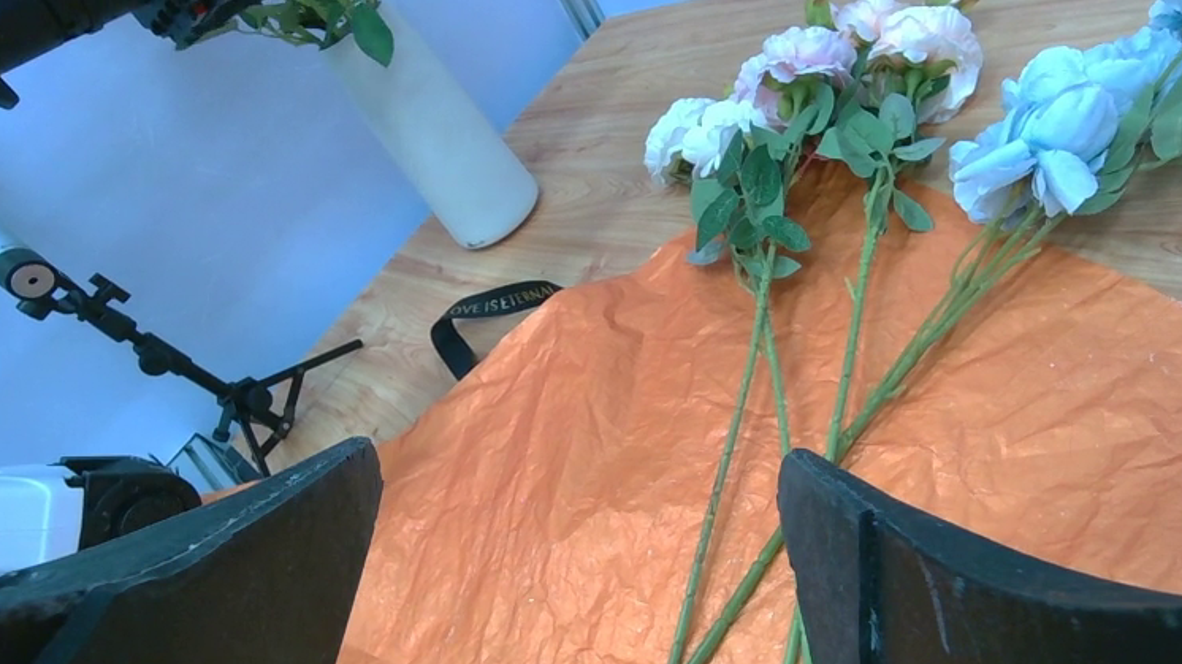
Is a rightward sweep from the image centre the one that risks meeting the paper near (x=1078, y=433)? Format: JSON
=> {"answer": "yes"}
Does hugging the left side of the frame give more or less clearance from the paper near (x=1078, y=433) than hugging the right side? Format: JSON
=> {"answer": "more"}
